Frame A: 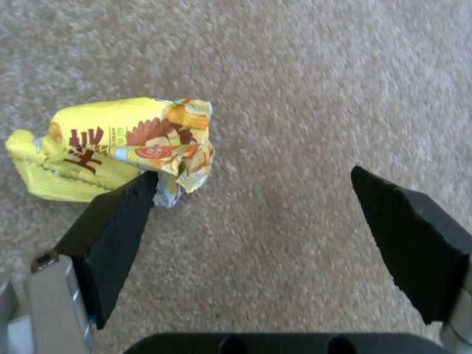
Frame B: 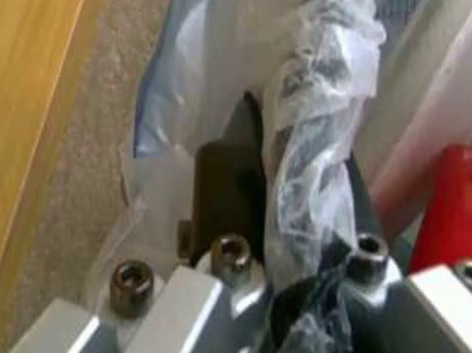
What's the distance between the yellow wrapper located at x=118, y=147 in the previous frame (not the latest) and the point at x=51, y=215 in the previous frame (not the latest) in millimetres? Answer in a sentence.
The estimated distance from the point at x=51, y=215 in the previous frame (not the latest) to the yellow wrapper located at x=118, y=147 in the previous frame (not the latest) is 55 millimeters.
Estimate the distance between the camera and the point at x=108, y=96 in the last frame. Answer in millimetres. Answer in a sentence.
Measured from the camera, the point at x=108, y=96 in the last frame is 439 millimeters away.
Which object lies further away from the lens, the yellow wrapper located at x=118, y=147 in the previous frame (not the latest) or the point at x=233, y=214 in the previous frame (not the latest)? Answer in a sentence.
Of the yellow wrapper located at x=118, y=147 in the previous frame (not the latest) and the point at x=233, y=214 in the previous frame (not the latest), the more distant from the viewpoint is the point at x=233, y=214 in the previous frame (not the latest).
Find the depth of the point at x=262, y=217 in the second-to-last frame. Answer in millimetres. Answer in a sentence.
The camera is separated from the point at x=262, y=217 in the second-to-last frame by 161 millimeters.
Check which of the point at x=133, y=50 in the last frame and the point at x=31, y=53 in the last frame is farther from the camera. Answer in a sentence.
Of the point at x=133, y=50 in the last frame and the point at x=31, y=53 in the last frame, the more distant from the viewpoint is the point at x=133, y=50 in the last frame.
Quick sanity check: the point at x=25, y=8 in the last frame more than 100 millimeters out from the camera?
yes
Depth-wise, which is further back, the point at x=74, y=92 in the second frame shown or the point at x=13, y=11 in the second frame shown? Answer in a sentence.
Of the point at x=74, y=92 in the second frame shown and the point at x=13, y=11 in the second frame shown, the more distant from the viewpoint is the point at x=74, y=92 in the second frame shown.
